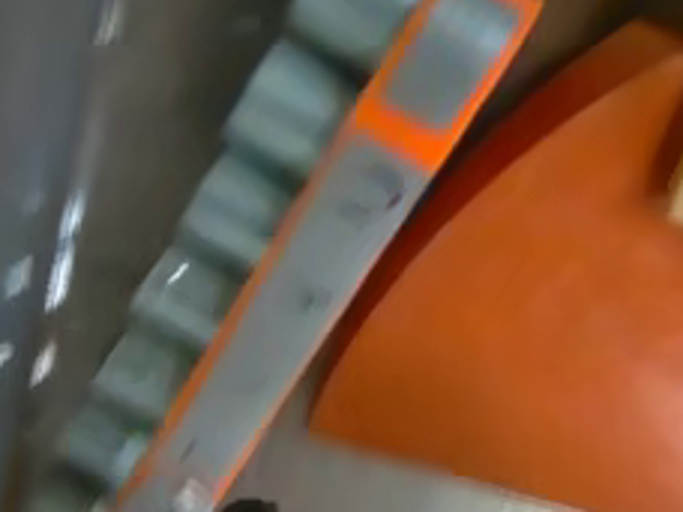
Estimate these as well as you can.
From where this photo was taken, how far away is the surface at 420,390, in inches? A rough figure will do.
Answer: Depth: 5 inches.
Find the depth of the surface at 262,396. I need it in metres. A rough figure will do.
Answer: Maybe 0.12 metres.
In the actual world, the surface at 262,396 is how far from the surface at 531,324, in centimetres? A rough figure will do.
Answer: ~3 centimetres
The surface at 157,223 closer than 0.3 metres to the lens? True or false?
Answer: true
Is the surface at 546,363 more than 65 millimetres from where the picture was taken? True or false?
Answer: true
